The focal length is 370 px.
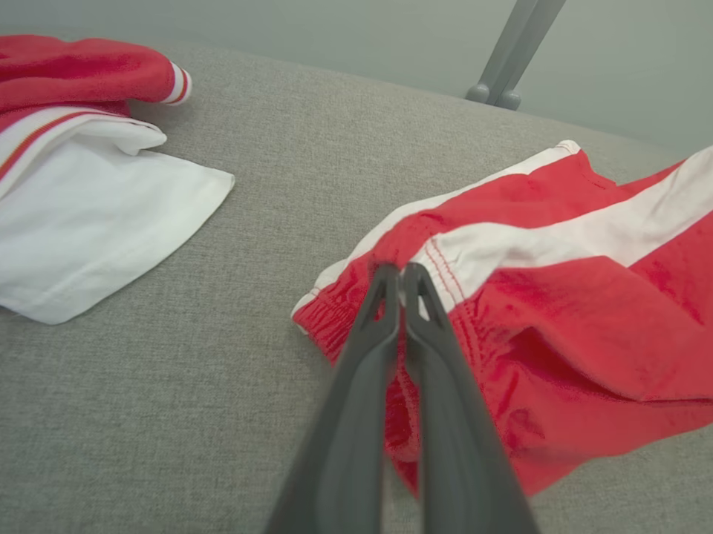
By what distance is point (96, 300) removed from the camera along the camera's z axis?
181 mm

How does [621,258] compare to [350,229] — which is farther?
[350,229]

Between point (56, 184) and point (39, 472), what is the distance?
0.126 metres

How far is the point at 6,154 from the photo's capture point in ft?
0.552

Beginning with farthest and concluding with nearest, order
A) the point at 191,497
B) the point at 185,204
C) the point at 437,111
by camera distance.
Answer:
the point at 437,111, the point at 185,204, the point at 191,497

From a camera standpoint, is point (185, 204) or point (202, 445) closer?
point (202, 445)

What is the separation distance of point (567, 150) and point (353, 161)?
0.204 metres

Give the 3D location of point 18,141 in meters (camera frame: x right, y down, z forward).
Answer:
(-0.154, -0.058, 0.171)

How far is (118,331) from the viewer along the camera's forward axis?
0.180m

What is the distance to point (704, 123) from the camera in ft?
2.222

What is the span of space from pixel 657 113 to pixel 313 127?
2.564 feet

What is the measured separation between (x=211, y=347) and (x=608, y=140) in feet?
1.473

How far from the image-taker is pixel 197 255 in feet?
0.674

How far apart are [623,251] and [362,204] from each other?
15.6 centimetres

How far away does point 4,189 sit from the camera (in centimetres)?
16.5

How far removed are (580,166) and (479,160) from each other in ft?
0.326

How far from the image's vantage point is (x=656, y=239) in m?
0.180

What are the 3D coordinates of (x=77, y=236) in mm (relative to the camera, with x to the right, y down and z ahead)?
(-128, -14, 176)

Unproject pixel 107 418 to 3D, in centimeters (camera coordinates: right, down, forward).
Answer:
(-10.6, 6.5, 16.3)

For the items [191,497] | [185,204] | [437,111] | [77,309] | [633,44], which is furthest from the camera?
[633,44]

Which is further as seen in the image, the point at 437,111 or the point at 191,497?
the point at 437,111

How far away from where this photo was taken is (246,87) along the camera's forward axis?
0.976 feet

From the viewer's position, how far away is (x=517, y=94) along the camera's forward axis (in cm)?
64.8
